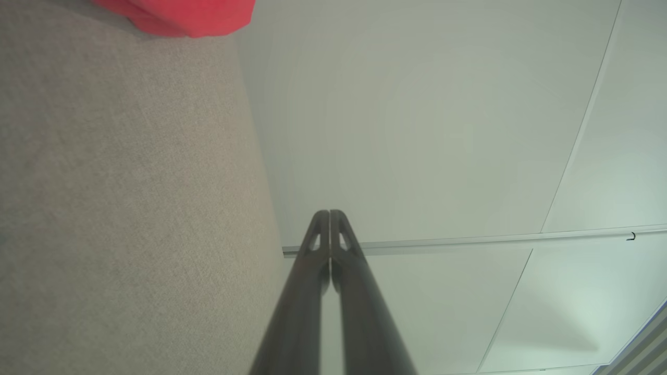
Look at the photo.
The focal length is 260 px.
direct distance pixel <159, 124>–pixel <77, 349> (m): 0.148
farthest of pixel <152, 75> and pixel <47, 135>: pixel <152, 75>
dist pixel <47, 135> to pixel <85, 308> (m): 0.095
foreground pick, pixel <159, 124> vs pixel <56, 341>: pixel <56, 341>
